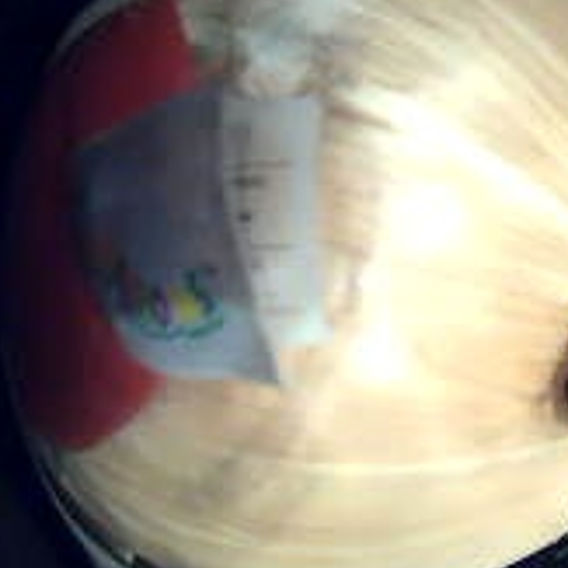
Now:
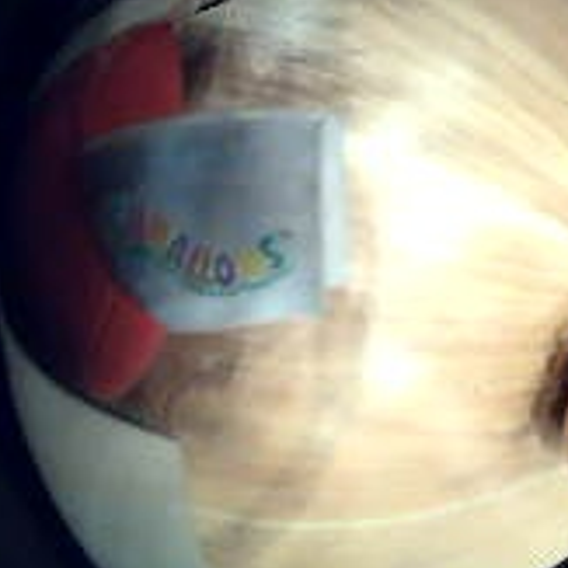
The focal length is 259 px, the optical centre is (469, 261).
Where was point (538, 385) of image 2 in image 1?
[558, 357]
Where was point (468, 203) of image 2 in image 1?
[533, 200]
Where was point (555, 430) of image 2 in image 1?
[565, 403]
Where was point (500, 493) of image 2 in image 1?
[511, 456]
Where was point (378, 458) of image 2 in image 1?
[431, 403]
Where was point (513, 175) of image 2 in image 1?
[565, 184]
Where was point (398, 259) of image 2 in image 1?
[482, 235]
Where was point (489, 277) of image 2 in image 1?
[539, 259]
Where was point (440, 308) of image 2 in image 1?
[503, 278]
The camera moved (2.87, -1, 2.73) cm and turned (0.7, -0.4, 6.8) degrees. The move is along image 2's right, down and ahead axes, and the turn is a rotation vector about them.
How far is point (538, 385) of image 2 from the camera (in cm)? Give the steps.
Match in image 1: (558, 357)
Lens distortion: too large to triangulate
Depth by eye ≈ 13.1 cm
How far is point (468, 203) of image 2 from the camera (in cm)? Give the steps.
Match in image 1: (533, 200)
Lens distortion: small
Corrected for the turn = (533, 200) rotated by (-0.7, 0.4, -6.8) degrees = (527, 196)
Shift in x = 527 − 468 = 59 px
Pixels from centre = 527 − 469 = 58 px
Depth = (focal length × move right − pixels from centre × move ahead) / shift = (259 × 2.87 − 58 × 2.73) / 59 = (743.33 − 158.34) / 59 = 584.99 / 59 = 9.9 cm
